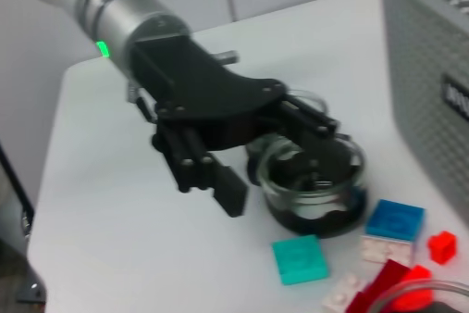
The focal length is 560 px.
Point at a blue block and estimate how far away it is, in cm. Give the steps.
Pixel: (301, 262)
Edge pixels: (278, 264), (323, 255)
Apparent size = sqrt((323 - 278)^2 + (264 - 255)^2) = 46 px
Physical size ≈ 3.1 cm
Distance from the camera = focal length * physical size / apparent size = 560 * 3.1 / 46 = 37.7 cm
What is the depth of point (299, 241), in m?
0.40
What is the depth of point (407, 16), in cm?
38.8
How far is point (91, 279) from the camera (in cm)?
43.1
